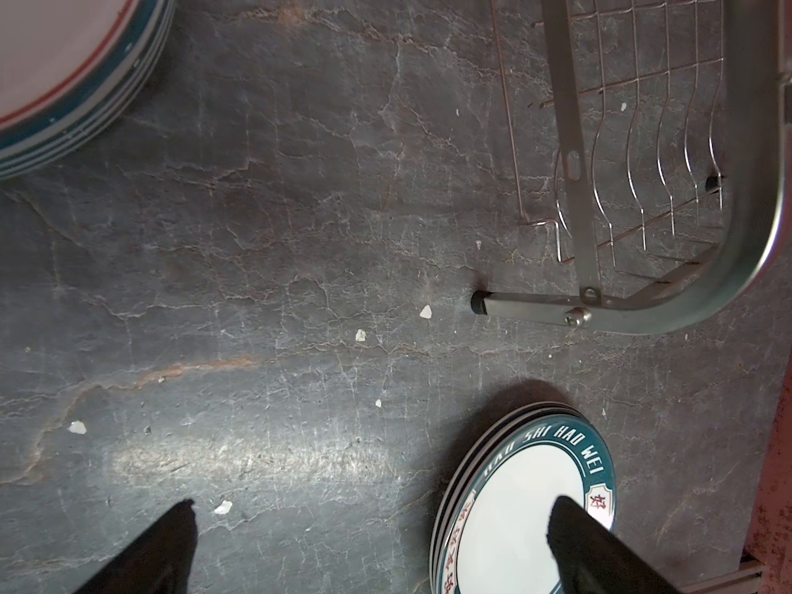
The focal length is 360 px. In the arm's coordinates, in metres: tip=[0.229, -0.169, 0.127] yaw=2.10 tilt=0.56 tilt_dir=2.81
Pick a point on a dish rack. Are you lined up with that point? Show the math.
Dish rack: at (668, 223)
Where the gripper would land: (283, 389)
Offset right in the image ≈ 0.365 m
Offset up in the image ≈ 0.103 m
Image right, in the arm's axes = (cos(yaw), sin(yaw)) = (cos(2.10), sin(2.10)) = (-0.505, 0.863)
Image up, in the arm's axes = (-sin(yaw), cos(yaw)) = (-0.863, -0.505)
Move = offset right · image right + offset up · image up = 0.365 · (-0.505, 0.863) + 0.103 · (-0.863, -0.505) = (-0.273, 0.263) m
New position = tip + move = (0.229, -0.169) + (-0.273, 0.263) = (-0.044, 0.094) m
Length of the move = √((-0.273)² + 0.263²) = 0.379 m
Lined up (within 0.02 m)? 0.379 ≥ 0.02, so no
